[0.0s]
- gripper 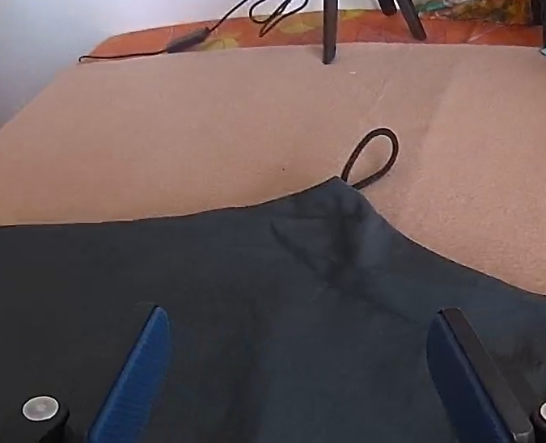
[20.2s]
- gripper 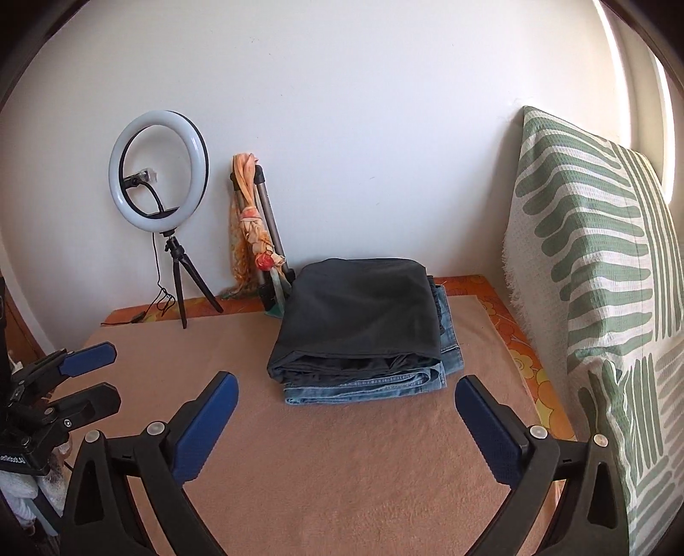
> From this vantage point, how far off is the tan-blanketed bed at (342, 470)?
approx. 10.1 inches
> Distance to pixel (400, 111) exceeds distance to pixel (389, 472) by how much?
approx. 4.8 inches
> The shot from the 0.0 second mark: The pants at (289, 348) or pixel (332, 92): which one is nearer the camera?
the pants at (289, 348)
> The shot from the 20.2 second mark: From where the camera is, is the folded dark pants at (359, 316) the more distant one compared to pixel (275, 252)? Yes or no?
no
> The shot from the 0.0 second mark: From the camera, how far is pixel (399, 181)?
approx. 12.6 inches
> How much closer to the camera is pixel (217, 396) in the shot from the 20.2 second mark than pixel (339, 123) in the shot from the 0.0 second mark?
11.6 inches
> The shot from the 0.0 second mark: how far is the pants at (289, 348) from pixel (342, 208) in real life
approx. 3.4 inches
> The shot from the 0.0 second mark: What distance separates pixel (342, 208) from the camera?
approx. 11.3 inches
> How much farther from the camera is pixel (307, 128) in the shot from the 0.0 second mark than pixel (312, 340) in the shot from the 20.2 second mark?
2.7 inches
